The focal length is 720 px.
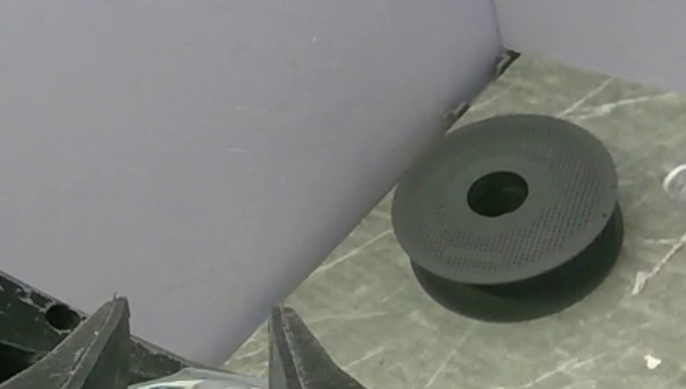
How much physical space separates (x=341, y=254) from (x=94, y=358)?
0.696 m

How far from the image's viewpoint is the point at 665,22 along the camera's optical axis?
74.1cm

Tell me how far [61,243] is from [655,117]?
0.591 metres

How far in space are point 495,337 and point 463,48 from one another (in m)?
0.360

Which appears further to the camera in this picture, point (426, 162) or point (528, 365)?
point (426, 162)

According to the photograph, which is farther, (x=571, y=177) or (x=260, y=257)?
(x=260, y=257)

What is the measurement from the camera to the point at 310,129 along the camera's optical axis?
2.470 ft

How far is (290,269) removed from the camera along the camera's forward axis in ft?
2.626

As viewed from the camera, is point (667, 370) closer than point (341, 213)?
Yes

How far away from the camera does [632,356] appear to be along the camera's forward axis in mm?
619

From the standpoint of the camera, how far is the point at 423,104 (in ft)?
2.812

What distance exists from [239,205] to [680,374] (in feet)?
1.339

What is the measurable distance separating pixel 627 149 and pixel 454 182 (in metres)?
0.179

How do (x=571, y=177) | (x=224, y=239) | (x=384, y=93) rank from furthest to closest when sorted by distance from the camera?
(x=384, y=93), (x=224, y=239), (x=571, y=177)

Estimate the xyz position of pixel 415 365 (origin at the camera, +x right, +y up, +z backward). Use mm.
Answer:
(65, -159, -677)

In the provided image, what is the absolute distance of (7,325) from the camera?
0.178 m

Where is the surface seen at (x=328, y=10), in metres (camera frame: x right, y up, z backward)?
(-0.018, 0.179, -0.717)

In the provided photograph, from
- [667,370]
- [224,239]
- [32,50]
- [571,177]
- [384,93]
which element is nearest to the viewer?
[32,50]

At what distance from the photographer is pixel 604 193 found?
2.130 feet

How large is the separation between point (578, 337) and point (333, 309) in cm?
23.5

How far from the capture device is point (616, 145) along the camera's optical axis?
0.766m

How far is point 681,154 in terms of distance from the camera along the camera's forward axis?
733 millimetres

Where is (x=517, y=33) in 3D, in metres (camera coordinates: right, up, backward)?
(0.200, 0.188, -0.895)
